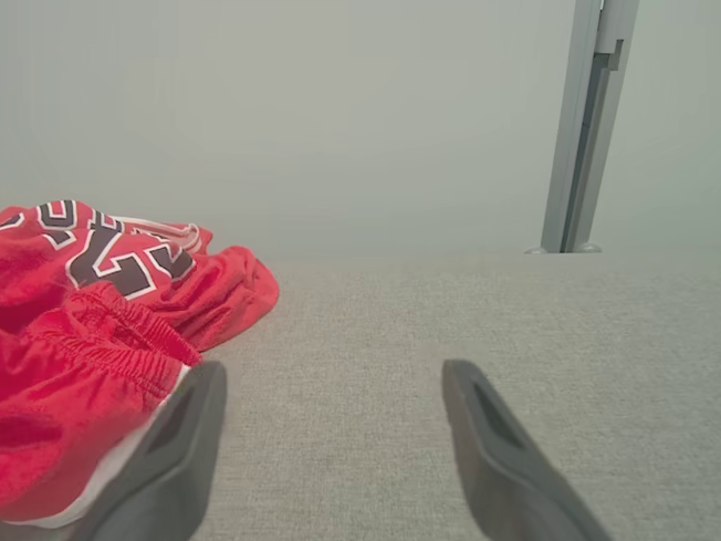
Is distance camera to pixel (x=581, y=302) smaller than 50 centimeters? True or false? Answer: true
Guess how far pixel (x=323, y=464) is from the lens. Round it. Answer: 24 centimeters, roughly.
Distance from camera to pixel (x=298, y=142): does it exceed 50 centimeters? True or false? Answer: true
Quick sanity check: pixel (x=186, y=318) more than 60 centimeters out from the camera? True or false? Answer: false
